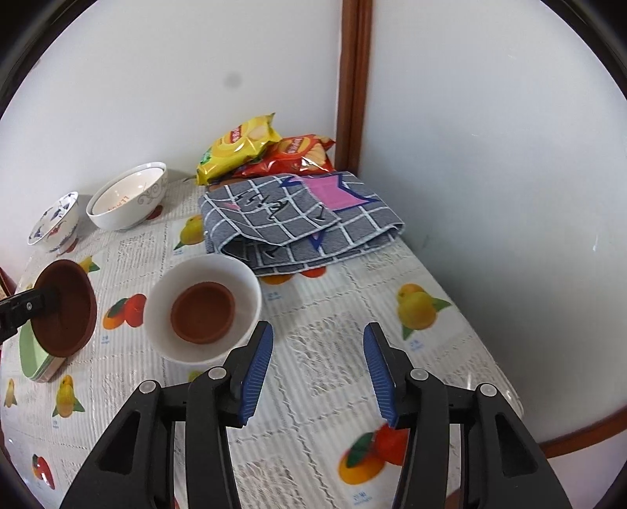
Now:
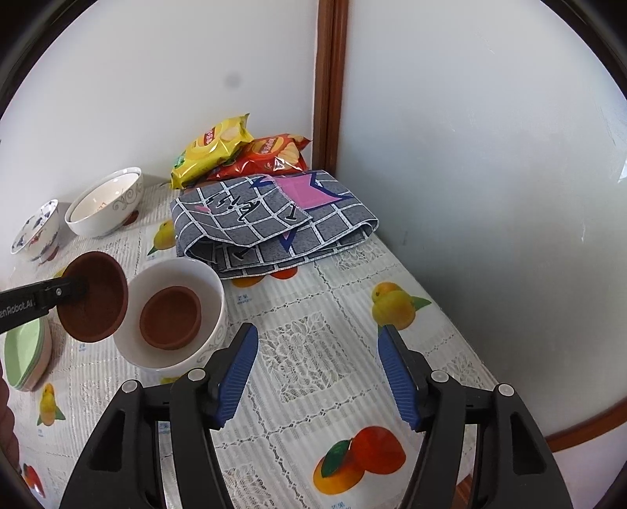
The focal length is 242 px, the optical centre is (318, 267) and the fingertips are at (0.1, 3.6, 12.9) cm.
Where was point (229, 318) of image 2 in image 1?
[260, 314]
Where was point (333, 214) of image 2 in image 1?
[361, 216]
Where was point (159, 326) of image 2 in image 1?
[191, 321]
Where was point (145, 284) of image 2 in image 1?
[175, 279]
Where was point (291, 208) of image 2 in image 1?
[320, 209]
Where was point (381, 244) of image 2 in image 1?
[405, 247]
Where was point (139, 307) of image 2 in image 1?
[170, 302]
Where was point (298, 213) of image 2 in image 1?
[327, 214]
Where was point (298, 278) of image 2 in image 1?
[327, 278]
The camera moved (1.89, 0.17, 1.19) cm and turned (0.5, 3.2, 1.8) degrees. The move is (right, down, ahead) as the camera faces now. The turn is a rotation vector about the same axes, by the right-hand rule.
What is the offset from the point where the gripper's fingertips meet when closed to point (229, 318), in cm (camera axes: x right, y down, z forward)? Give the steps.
Match in image 1: (260, 314)
Lens distortion: too large to triangulate
Depth ≈ 24.6 cm
Right of the camera ≈ -9.6 cm
Down from the camera ≈ 5.6 cm
From the fingertips = (right, down, depth) − fingertips = (-9.6, 5.6, 24.6) − (0.1, 3.6, 12.9) = (-9.7, 2.0, 11.7) cm
Between the fingers? no
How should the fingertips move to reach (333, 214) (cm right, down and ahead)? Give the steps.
Match in image 1: (361, 216)
Lens distortion: small
Without the rotation = (361, 216) rotated by (-0.5, -3.2, -1.8) degrees = (346, 218)
Shift in x = 346 − 333 = 13 px
Pixels from centre = 346 − 318 = 28 px
Depth = (focal length × move right − pixels from centre × move ahead) ÷ shift = (242 × 1.89 − 28 × 1.19) ÷ 13 = (457.38 − 33.32) ÷ 13 = 424.06 ÷ 13 = 32.6 cm
Right of the camera = (x − centre x) × depth ÷ focal length = (333 − 318) × 32.6 ÷ 242 = 2.0 cm
Down from the camera = (y − centre y) × depth ÷ focal length = (214 − 267) × 32.6 ÷ 242 = -7.1 cm
From the fingertips = (right, down, depth) − fingertips = (2.0, -7.1, 32.6) − (0.1, 3.6, 12.9) = (1.9, -10.7, 19.7) cm
Between the fingers? no
